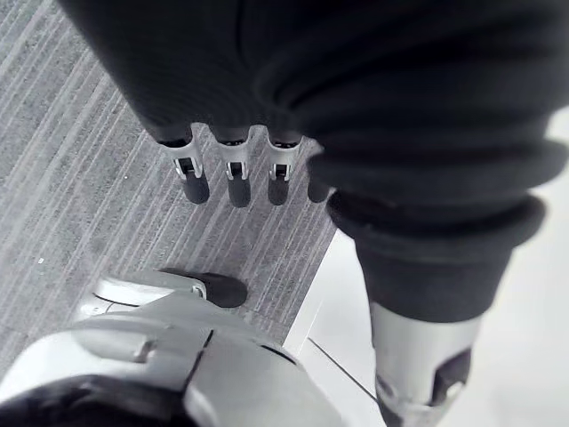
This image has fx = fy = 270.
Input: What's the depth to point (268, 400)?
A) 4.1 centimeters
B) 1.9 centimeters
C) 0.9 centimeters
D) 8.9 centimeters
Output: D)
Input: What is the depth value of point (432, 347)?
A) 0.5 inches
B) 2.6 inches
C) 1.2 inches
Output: B)
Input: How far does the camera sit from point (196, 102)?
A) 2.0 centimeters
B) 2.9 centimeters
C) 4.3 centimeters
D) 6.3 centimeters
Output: D)
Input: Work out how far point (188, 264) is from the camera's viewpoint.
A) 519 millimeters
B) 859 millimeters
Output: A)
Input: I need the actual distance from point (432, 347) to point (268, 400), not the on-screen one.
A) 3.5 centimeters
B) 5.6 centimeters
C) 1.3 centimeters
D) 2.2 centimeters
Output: B)
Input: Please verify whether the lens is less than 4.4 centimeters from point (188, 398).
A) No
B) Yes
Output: A)
